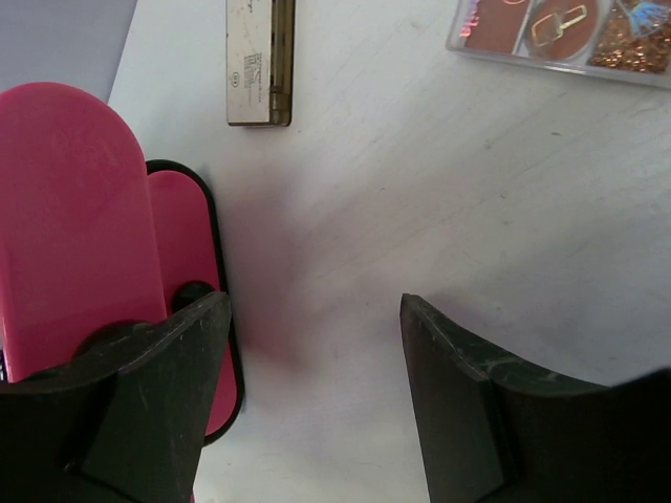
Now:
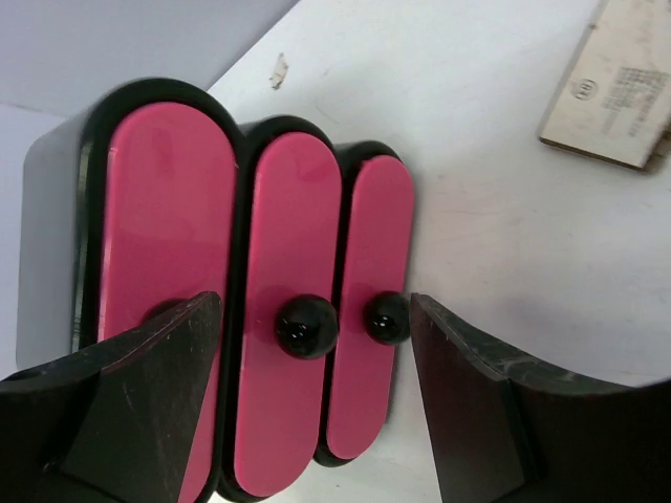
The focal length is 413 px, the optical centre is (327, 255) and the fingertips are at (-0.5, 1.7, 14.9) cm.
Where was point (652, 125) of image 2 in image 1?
[265, 90]
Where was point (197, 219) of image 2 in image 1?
out of view
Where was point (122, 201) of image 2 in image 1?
out of view
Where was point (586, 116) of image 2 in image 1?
[240, 98]
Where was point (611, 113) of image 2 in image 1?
[249, 90]
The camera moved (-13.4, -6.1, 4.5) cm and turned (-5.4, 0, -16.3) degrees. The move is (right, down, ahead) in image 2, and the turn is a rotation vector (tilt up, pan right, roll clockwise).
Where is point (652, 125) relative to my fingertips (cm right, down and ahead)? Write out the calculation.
In image 1: (265, 90)
Lens distortion: small
With the camera's turn undone = (265, 90) rotated by (5.4, 0, 16.3) degrees = (319, 32)
Parallax in x = 319 − 652 = -333 px
Pixels from centre = 319 − 327 = -8 px
Depth = (focal length × move right − pixels from centre × move ahead) / parallax = (413 × (-13.4) − (-8) × 4.5) / (-333) = (-5534.2 − (-36)) / (-333) = -5498.2 / (-333) = 16.5 cm
Right of the camera ≈ 13.2 cm
Down from the camera ≈ -5.3 cm
Offset = (right, down, depth) − fingertips = (13.2, -5.3, 16.5) − (-0.5, 1.7, 14.9) = (13.7, -7.0, 1.6) cm
Between the fingers? no
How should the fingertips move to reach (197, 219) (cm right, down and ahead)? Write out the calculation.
In image 1: out of view, so can't triangulate
Depth by eye ≈ 17.3 cm
Right of the camera = (x − centre x) × depth / focal length = (197 − 327) × 17.3 / 413 = -5.4 cm
Down from the camera = (y − centre y) × depth / focal length = (219 − 255) × 17.3 / 413 = -1.5 cm
Offset = (right, down, depth) − fingertips = (-5.4, -1.5, 17.3) − (-0.5, 1.7, 14.9) = (-4.9, -3.2, 2.4) cm
Between the fingers? no
